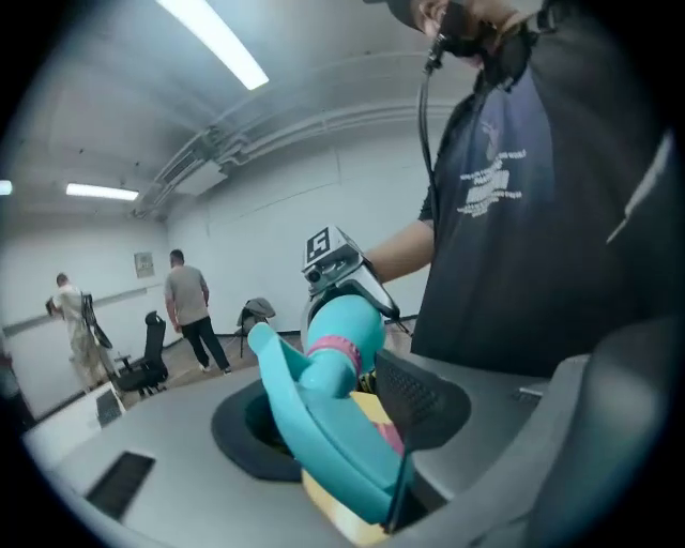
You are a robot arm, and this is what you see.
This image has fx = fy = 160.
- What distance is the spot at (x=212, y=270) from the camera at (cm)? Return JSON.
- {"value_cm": 301.9}
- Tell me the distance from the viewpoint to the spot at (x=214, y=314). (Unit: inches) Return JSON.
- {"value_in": 126.4}
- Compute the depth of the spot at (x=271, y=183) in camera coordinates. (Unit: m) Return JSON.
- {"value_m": 2.546}
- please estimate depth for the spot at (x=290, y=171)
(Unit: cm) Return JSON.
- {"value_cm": 247.0}
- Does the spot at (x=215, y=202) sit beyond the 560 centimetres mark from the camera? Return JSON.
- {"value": false}
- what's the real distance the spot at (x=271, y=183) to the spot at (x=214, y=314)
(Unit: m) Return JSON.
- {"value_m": 3.226}
